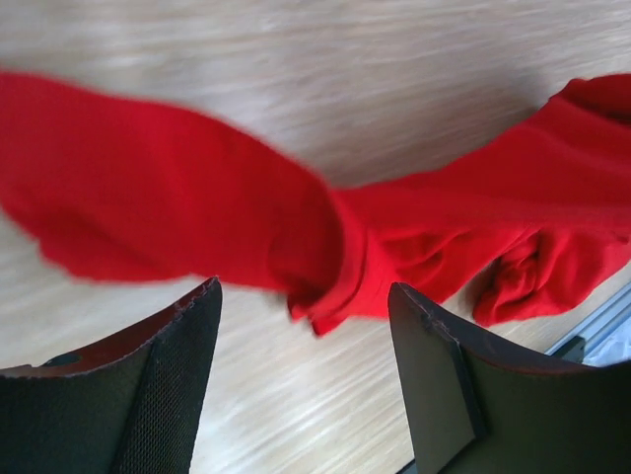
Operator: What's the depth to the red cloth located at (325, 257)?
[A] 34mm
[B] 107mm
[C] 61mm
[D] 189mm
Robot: [D]
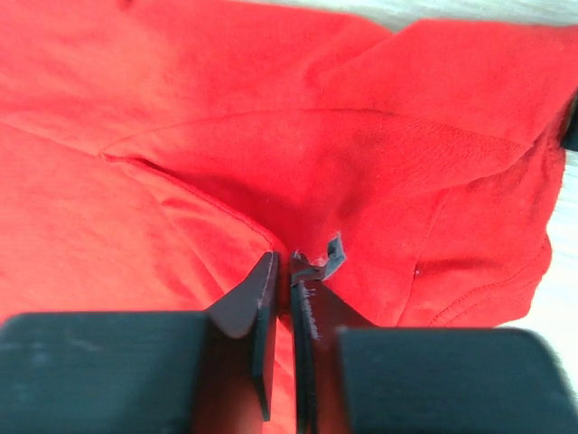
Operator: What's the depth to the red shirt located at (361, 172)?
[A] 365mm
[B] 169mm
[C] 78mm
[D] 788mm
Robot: [B]
